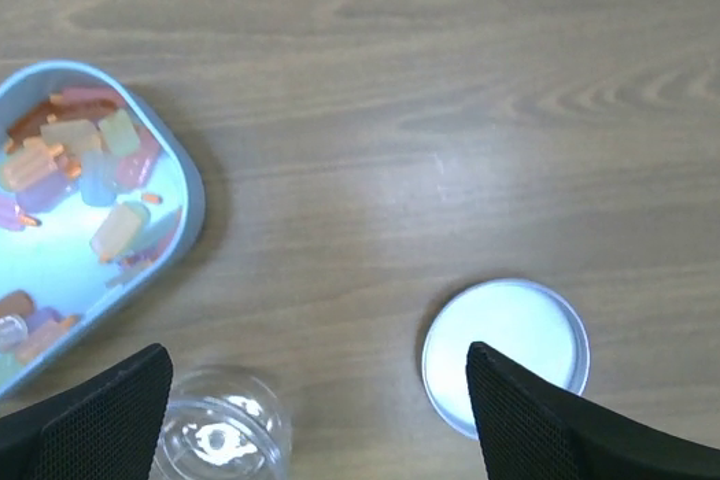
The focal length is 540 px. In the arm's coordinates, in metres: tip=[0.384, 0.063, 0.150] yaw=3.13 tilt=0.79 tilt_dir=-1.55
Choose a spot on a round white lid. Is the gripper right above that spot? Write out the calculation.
Round white lid: at (520, 317)
Spot straight below the gripper: (333, 300)
Error right in the picture ~ 0.097 m
Error up in the picture ~ -0.009 m
Picture right, in the arm's axes = (cos(yaw), sin(yaw)) = (cos(3.13), sin(3.13)) = (-1.000, 0.012)
Picture up, in the arm's axes = (-sin(yaw), cos(yaw)) = (-0.012, -1.000)
Move = error right * picture right + error up * picture up = 0.097 * (-1.000, 0.012) + (-0.009) * (-0.012, -1.000) = (-0.097, 0.010) m
Target = tip + move = (0.384, 0.063) + (-0.097, 0.010) = (0.287, 0.073) m
Distance to move = sqrt((-0.097)**2 + 0.010**2) = 0.098 m
Lined up (within 0.02 m)? 0.098 >= 0.02, so no
